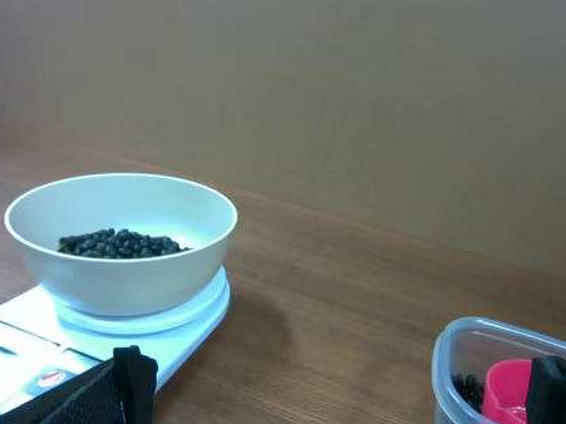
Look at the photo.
Q: How far is the white scale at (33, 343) beyond where the jaws currently end, along the gripper axis?
(A) 0.158m
(B) 0.036m
(C) 0.017m
(D) 0.075m
A: (A) 0.158m
Q: How much more forward travel do the fingers need to be level with the white bowl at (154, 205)?
(A) 0.115m
(B) 0.308m
(C) 0.188m
(D) 0.505m
A: (B) 0.308m
Q: Is the white scale on the left or right of the gripper as seen in the photo?
(A) right
(B) left
A: (B) left
Q: The white bowl sideways from the fingers: how far?
(A) right: 0.191m
(B) left: 0.191m
A: (B) left: 0.191m
